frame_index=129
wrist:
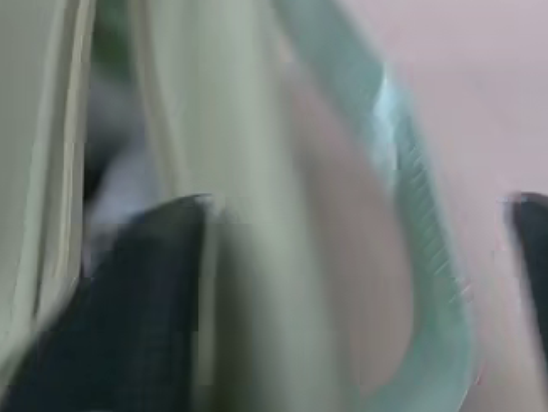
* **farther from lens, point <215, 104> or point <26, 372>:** Point <215, 104>
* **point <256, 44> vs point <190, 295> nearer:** Point <190, 295>
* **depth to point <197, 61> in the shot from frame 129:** 11.6 cm
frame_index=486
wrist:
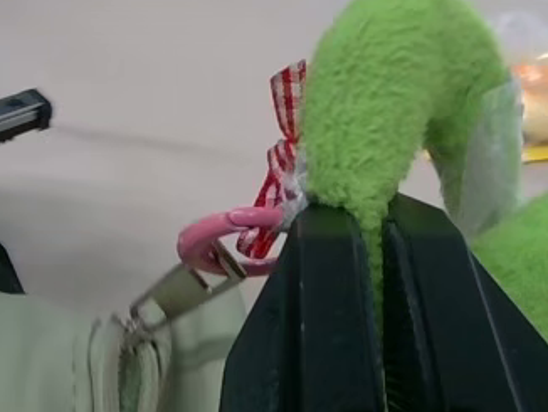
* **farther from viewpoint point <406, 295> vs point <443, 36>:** Point <443, 36>
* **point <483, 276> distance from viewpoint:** 7.7 cm
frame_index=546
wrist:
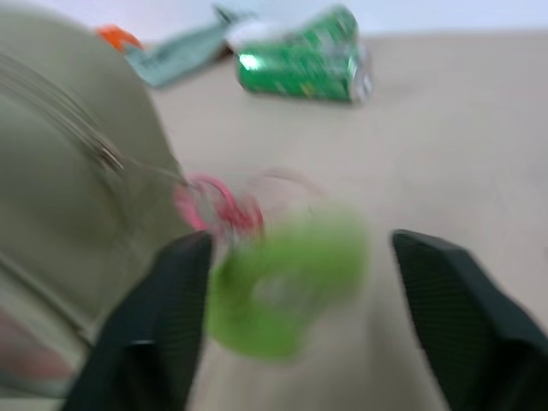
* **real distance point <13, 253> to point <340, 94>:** 31.5 cm
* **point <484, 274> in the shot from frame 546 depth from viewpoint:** 7.2 cm
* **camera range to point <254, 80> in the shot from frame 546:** 38.6 cm
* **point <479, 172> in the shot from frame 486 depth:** 11.1 cm
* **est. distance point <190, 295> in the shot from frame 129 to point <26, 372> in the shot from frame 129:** 1.8 cm
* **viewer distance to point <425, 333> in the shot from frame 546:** 8.3 cm
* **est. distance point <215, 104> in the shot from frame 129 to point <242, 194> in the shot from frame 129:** 1.9 cm
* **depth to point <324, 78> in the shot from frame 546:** 34.2 cm
